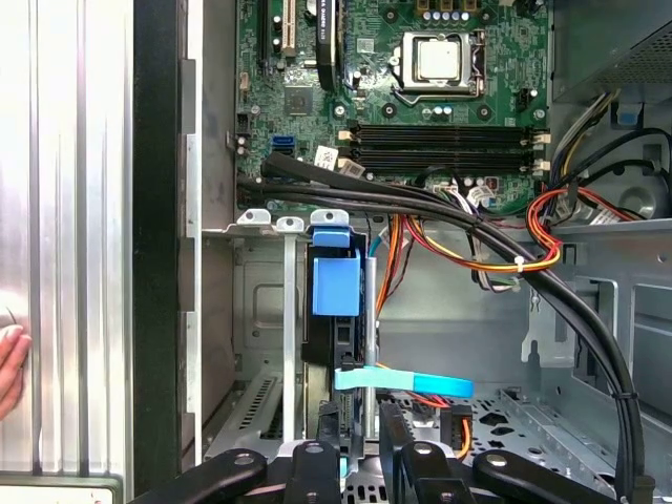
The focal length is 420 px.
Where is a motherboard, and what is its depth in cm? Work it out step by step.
Pixel: (412, 91)
Edges: (238, 103), (546, 106)
Span in the image = √((546 − 238)² + (106 − 103)²) = 308 px
Real span ≈ 24.4 cm
Depth = focal length × real span / span in the image = 420 × 24.4 / 308 = 33.3 cm
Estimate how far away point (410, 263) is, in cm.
34.6
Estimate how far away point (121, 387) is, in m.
0.350
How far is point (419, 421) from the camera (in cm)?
29.3
